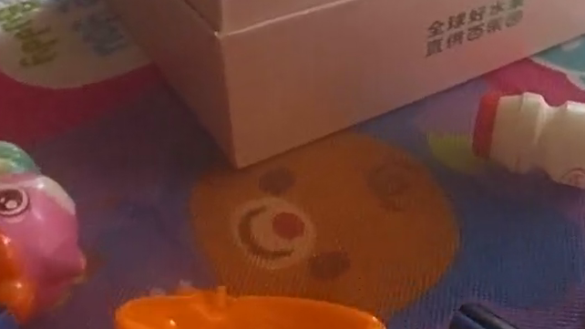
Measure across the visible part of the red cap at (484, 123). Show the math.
True size: about 2.2 cm
Edges: (476, 156), (493, 90)
Size in the image = sqrt((493 - 476)^2 + (156 - 90)^2) = 68 px
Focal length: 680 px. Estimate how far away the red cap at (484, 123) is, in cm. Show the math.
Distance from the camera = focal length * true size / size in the image = 680 * 2.2 / 68 = 22.0 cm
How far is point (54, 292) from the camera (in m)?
0.175
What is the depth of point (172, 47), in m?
0.245
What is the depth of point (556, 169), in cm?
19.4
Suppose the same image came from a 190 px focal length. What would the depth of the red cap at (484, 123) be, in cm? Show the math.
Distance from the camera = focal length * true size / size in the image = 190 * 2.2 / 68 = 6.1 cm
